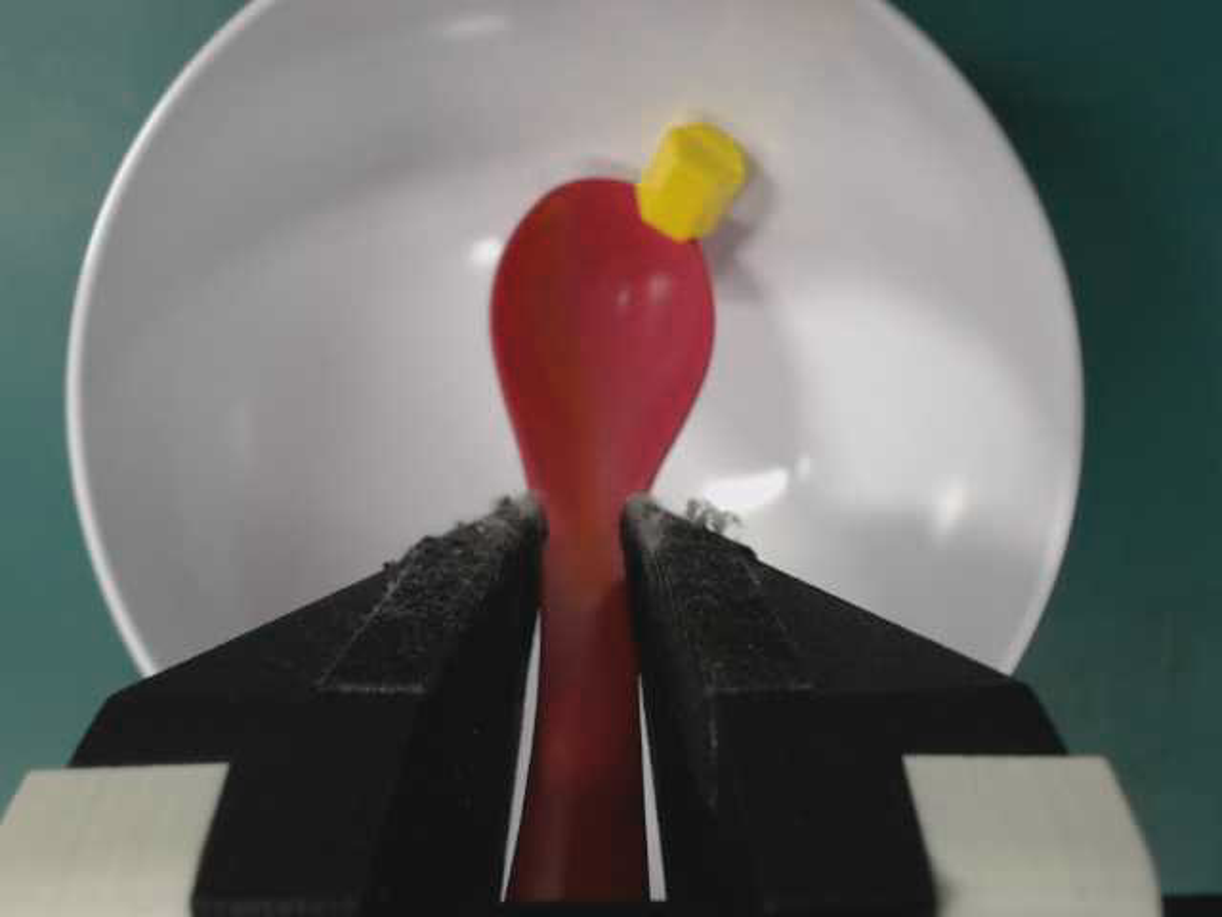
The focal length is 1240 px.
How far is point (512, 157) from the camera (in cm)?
23.0
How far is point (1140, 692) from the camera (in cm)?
25.1
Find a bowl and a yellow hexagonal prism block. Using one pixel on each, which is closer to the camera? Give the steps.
Bowl: at (249, 384), depth ≈ 22.0 cm
Yellow hexagonal prism block: at (690, 180), depth ≈ 19.8 cm
Comparison: 19.8 < 22.0
Closer: yellow hexagonal prism block
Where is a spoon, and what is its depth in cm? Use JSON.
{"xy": [602, 363], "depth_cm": 18.6}
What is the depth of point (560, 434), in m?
0.179
